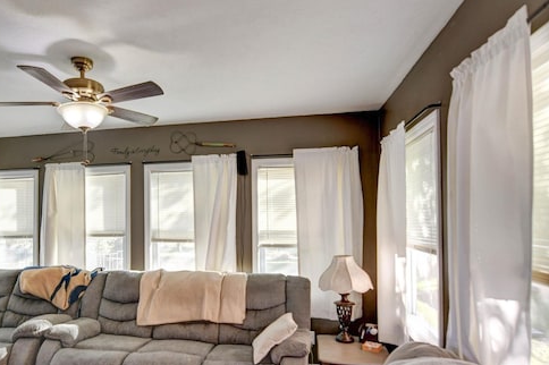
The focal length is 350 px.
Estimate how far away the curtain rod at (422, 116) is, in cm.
224.7
